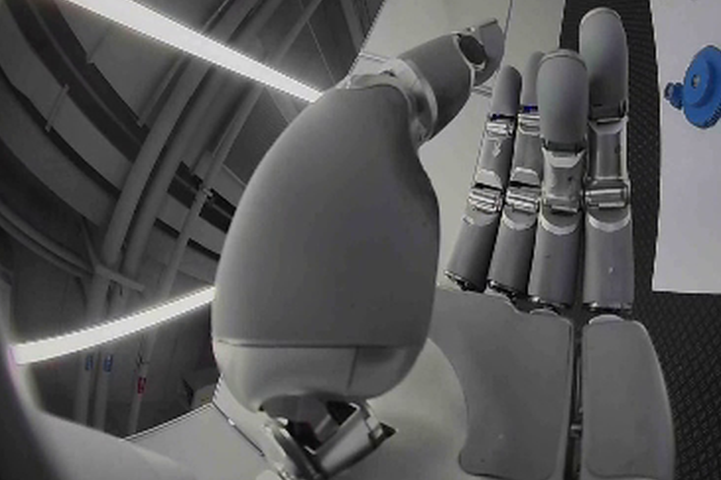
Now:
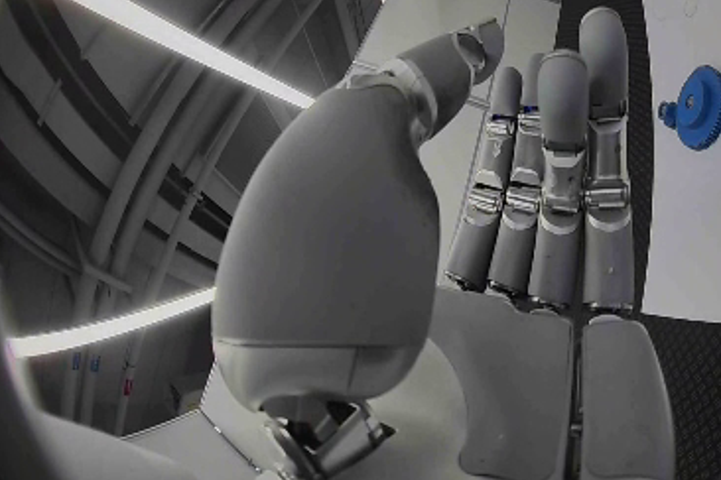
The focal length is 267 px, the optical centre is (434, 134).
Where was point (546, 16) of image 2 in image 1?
[552, 3]
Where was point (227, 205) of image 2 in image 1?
[236, 201]
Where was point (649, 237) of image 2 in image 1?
[657, 214]
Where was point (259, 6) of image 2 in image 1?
[263, 2]
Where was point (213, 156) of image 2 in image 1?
[222, 152]
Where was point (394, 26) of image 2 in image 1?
[399, 17]
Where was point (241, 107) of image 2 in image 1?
[248, 103]
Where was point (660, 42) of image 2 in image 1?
[666, 26]
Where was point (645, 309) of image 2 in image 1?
[655, 287]
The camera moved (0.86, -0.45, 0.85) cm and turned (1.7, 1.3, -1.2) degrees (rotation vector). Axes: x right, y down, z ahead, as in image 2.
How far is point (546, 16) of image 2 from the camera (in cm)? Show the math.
In image 1: (552, 3)
Lens distortion: too large to triangulate
Estimated depth: about 165.9 cm
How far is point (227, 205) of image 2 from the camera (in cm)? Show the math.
In image 1: (236, 201)
Lens distortion: too large to triangulate
Estimated depth: about 200.8 cm
